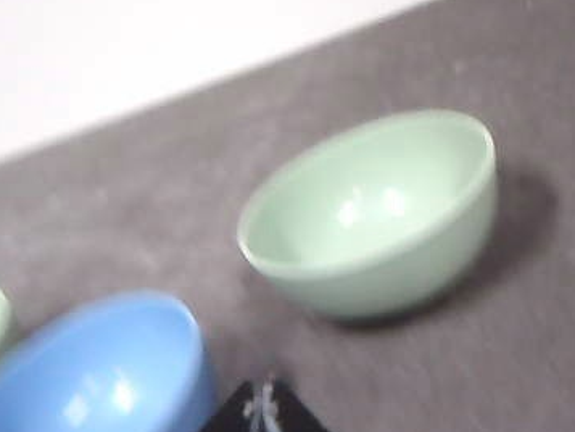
what's the side-to-side gap from the fingers to the blue bowl located at x=94, y=405
Report lengths in inches. Answer in JSON. Positive means left.
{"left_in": 3.6}

Camera view: the top green bowl located at x=376, y=216 left or right of the gripper? Answer in JSON.
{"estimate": "right"}

wrist camera vertical offset from the tool axis to the blue bowl located at x=94, y=405
Report lengths in inches. Answer in JSON. Use signs: + is up.
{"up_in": -5.7}

